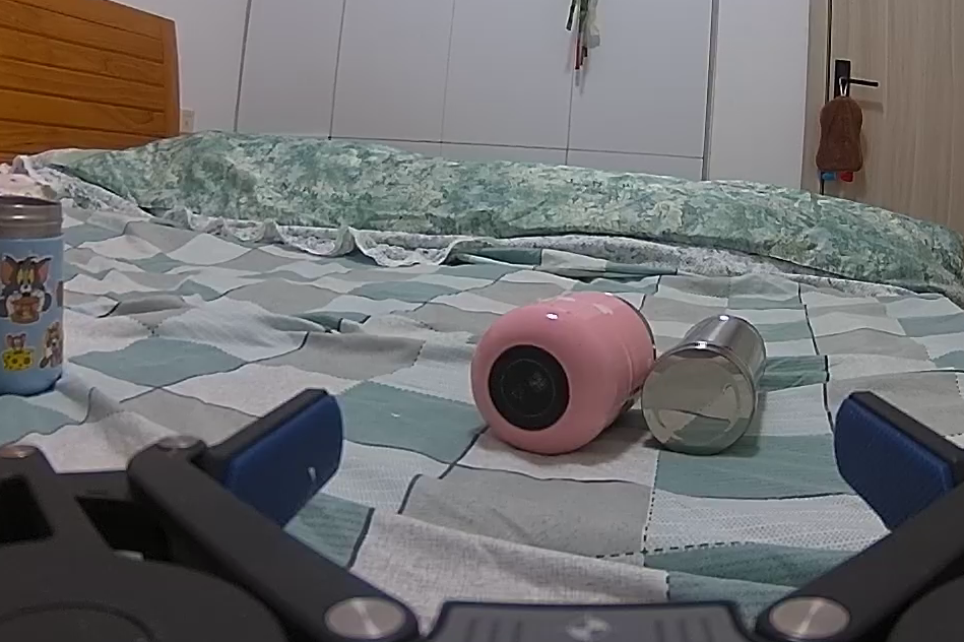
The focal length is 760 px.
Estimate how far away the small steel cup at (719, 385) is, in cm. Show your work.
Physical size ≈ 6.1 cm
Opposite edges: (648, 375), (759, 392)
Size in pixels = √((759 - 648)² + (392 - 375)²) = 112 px
Distance from the camera = focal length · physical size / size in pixels = 760 · 6.1 / 112 = 41.4 cm
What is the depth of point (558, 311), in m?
0.40
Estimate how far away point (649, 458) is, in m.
0.39
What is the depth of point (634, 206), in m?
1.19
